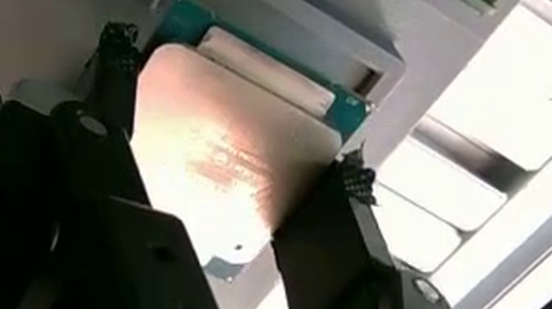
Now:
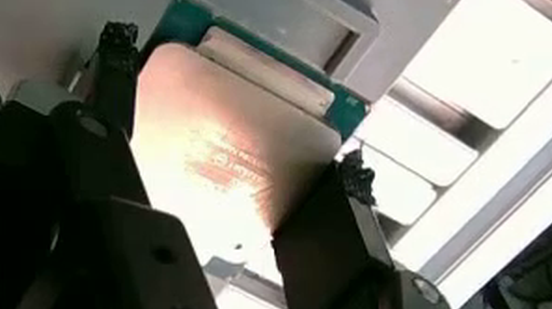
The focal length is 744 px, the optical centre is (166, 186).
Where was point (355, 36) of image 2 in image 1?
[377, 75]
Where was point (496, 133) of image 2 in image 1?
[528, 175]
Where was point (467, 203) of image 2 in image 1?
[495, 248]
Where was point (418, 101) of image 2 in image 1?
[444, 141]
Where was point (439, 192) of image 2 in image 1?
[464, 237]
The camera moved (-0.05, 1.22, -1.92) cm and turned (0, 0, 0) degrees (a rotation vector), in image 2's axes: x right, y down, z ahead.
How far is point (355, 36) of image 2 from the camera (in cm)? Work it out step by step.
Match in image 1: (377, 75)
Lens distortion: small
Corrected for the turn = (377, 75) rotated by (0, 0, 0) degrees = (377, 75)
Parallax in y = 75 - 36 = 39 px
Pixels from centre = 75 - 186 = -111 px
Depth = (focal length × move down - pixels from centre × move ahead) / parallax = (744 × 1.22 - (-111) × (-1.92)) / 39 = (907.68 - 213.12) / 39 = 694.56 / 39 = 17.8 cm
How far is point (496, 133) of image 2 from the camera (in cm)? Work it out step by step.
Match in image 1: (528, 175)
Lens distortion: small
Corrected for the turn = (528, 175) rotated by (0, 0, 0) degrees = (528, 175)
Parallax in y = 175 - 133 = 42 px
Pixels from centre = 175 - 186 = -11 px
Depth = (focal length × move down - pixels from centre × move ahead) / parallax = (744 × 1.22 - (-11) × (-1.92)) / 42 = (907.68 - 21.12) / 42 = 886.56 / 42 = 21.1 cm
